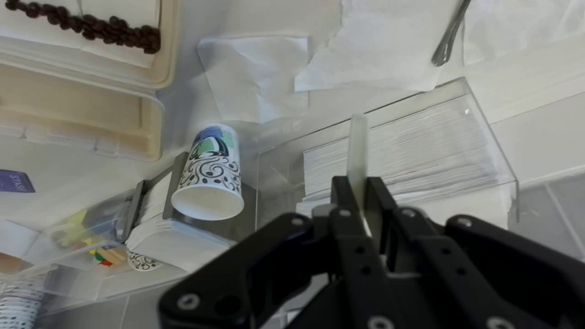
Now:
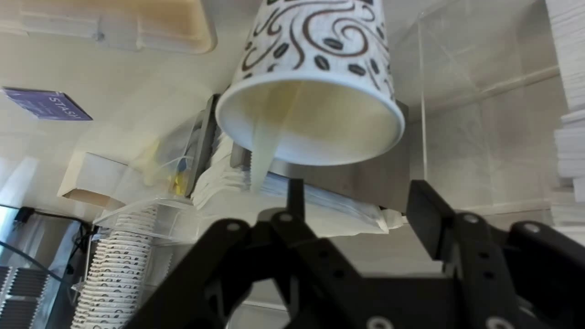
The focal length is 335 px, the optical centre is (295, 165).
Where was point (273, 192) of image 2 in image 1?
[186, 232]
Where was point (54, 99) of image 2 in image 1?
[13, 177]
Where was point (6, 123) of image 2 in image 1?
out of view
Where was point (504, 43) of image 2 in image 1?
[296, 166]
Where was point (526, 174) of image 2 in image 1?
hidden
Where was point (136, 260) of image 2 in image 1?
[23, 325]
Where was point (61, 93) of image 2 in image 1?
[22, 172]
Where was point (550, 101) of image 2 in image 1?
hidden
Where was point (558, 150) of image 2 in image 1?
[296, 209]
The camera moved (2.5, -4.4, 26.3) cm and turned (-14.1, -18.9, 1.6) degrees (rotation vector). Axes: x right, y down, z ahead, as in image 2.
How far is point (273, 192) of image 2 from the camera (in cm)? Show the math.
In image 1: (186, 232)
Lens distortion: small
With the camera's turn undone = (186, 232) rotated by (14.1, 18.9, -1.6) degrees = (302, 148)
Shift in y = 148 - 192 = -44 px
Pixels from centre = 148 - 165 = -17 px
Depth = (focal length · move down - pixels from centre · move ahead) / shift = (335 · (-4.4) - (-17) · 26.3) / (-44) = (-1474 - (-447.1)) / (-44) = -1026.9 / (-44) = 23.3 cm
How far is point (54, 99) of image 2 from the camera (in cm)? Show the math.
In image 1: (13, 177)
Lens distortion: small
With the camera's turn undone = (13, 177) rotated by (14.1, 18.9, -1.6) degrees = (162, 104)
Shift in x = 162 - 54 = 108 px
Pixels from centre = 162 - 295 = -133 px
Depth = (focal length · move right - pixels from centre · move ahead) / shift = (335 · 2.5 - (-133) · 26.3) / 108 = (837.5 - (-3497.9)) / 108 = 4335.4 / 108 = 40.1 cm
